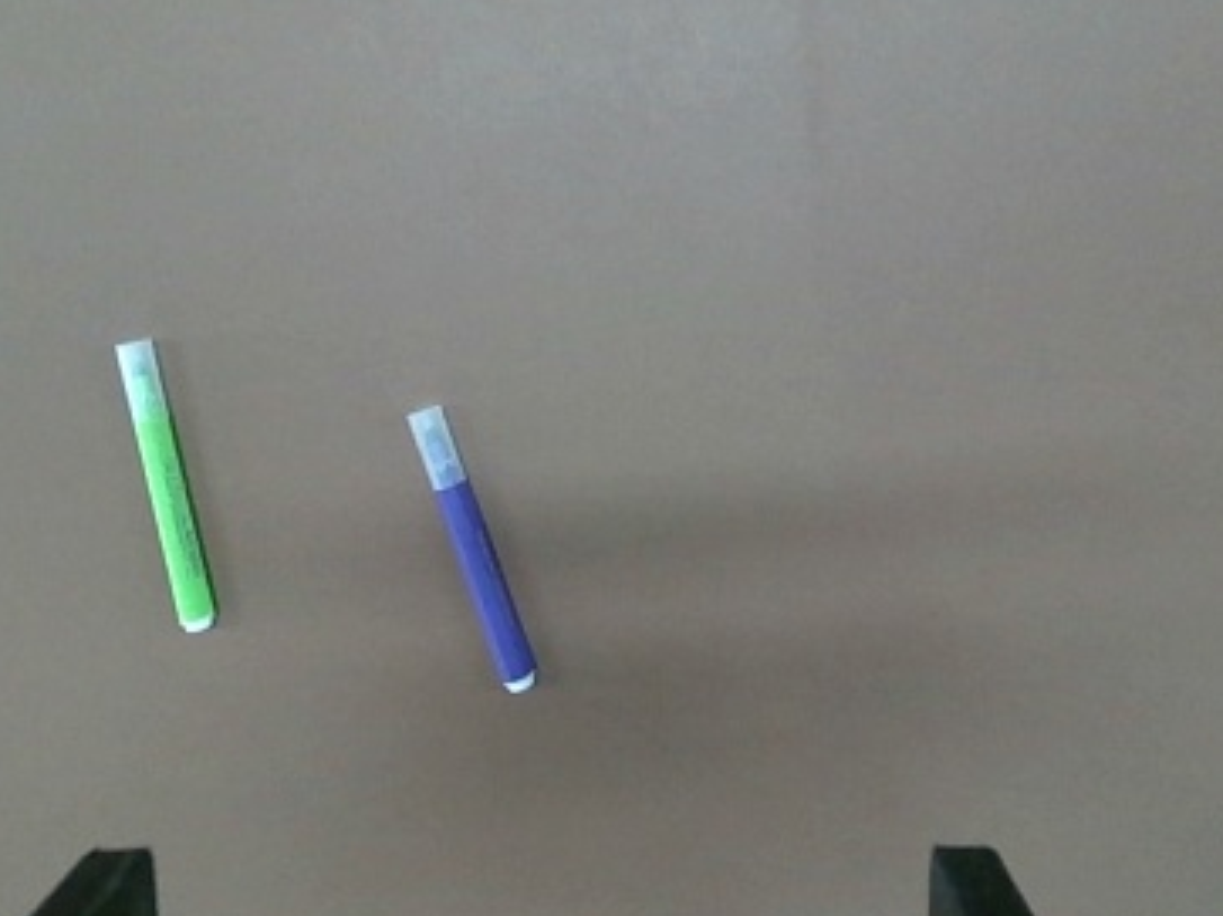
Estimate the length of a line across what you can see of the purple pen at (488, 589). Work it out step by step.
Actual size ≈ 12.9 cm
Opposite edges: (424, 411), (524, 688)
Size in the image = sqrt((524 - 424)^2 + (688 - 411)^2) = 294 px
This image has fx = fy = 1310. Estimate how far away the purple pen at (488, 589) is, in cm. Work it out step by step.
Distance from the camera = focal length * actual size / size in the image = 1310 * 12.9 / 294 = 57.5 cm
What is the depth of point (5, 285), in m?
0.572
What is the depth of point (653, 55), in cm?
54.5
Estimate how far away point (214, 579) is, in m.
0.583
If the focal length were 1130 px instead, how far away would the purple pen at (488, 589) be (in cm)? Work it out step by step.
Distance from the camera = focal length * actual size / size in the image = 1130 * 12.9 / 294 = 49.6 cm
